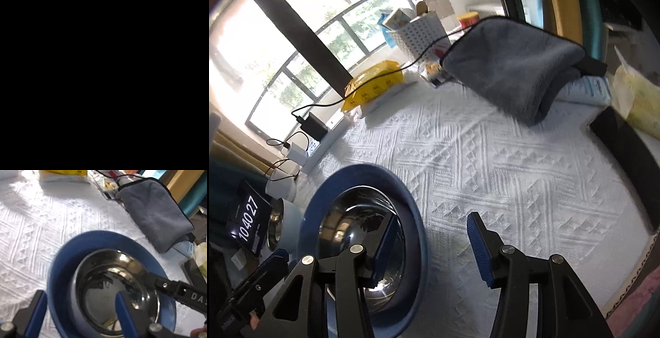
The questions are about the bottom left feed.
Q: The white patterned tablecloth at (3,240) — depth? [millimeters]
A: ~227 mm
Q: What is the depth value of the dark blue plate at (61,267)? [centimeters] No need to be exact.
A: ~17 cm
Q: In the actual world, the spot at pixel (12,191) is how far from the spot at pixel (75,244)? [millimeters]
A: ~208 mm
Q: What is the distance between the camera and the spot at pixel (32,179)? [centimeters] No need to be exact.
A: ~33 cm
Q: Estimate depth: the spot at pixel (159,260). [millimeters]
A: ~376 mm
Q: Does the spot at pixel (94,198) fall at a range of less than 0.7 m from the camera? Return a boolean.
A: True
